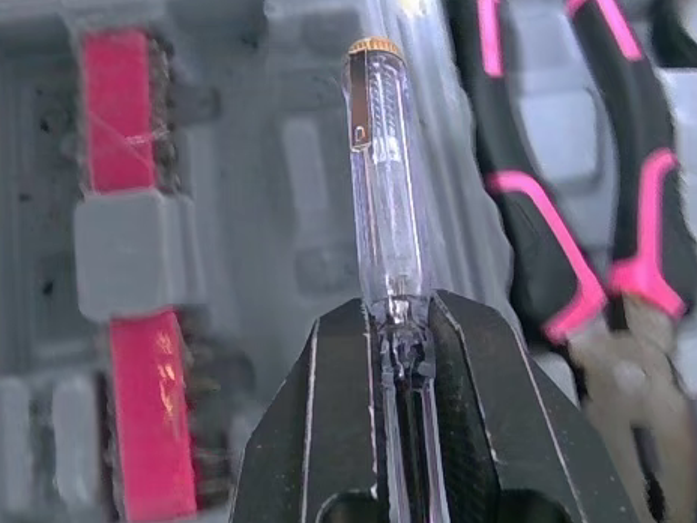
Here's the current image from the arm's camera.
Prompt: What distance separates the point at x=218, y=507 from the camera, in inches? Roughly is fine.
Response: About 5 in

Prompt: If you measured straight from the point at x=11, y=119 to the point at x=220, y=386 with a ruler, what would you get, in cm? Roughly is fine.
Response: About 9 cm

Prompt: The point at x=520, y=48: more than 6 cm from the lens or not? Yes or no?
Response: Yes

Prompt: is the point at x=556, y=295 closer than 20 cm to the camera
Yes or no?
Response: Yes

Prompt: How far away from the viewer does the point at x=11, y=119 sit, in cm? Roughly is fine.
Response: About 16 cm

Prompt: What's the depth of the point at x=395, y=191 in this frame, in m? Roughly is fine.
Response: About 0.10 m

